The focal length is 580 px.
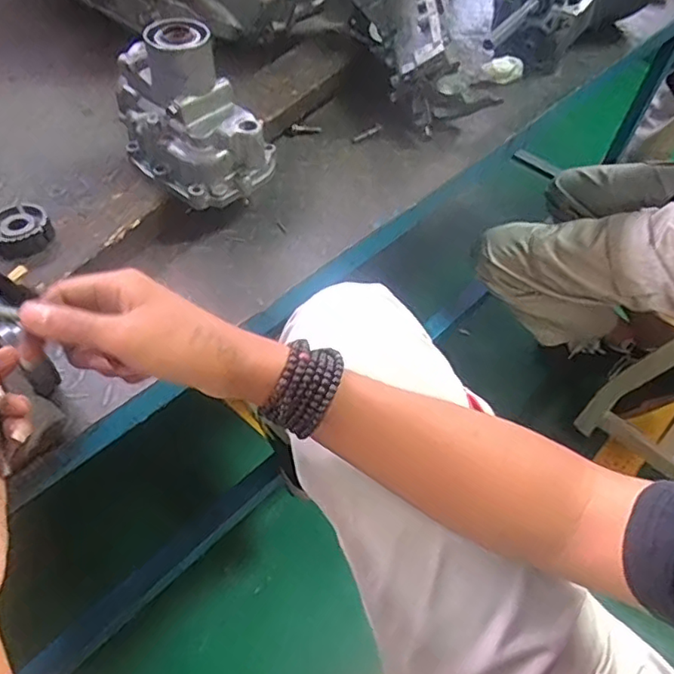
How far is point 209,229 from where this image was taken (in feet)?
2.182

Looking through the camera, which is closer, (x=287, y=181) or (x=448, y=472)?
(x=448, y=472)

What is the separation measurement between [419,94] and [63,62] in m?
0.525

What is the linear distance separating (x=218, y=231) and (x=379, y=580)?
16.10 inches

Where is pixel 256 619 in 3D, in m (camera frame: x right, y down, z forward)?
(-0.147, 0.519, 1.062)

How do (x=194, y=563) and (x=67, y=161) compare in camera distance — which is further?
(x=194, y=563)

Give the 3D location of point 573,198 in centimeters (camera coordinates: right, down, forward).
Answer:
(49.6, -28.9, 122.7)

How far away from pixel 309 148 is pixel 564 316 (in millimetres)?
663

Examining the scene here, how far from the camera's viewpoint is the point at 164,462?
107.4 cm

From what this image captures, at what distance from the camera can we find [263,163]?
632mm

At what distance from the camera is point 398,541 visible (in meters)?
0.454

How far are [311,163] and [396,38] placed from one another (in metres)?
0.210

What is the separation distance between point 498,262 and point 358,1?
0.503m

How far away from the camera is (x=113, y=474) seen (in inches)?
40.39

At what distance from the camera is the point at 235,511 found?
1108 mm

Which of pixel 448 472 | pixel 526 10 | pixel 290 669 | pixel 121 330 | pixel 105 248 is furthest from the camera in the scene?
pixel 290 669

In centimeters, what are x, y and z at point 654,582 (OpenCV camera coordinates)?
(18.2, 14.1, 33.5)

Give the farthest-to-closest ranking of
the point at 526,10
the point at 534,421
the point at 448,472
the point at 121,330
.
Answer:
the point at 534,421
the point at 526,10
the point at 448,472
the point at 121,330

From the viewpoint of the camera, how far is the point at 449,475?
0.391 meters

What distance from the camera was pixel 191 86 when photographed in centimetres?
59.4

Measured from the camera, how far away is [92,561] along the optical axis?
956 mm

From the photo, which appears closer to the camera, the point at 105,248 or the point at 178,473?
the point at 105,248

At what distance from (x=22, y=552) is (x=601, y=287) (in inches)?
40.72
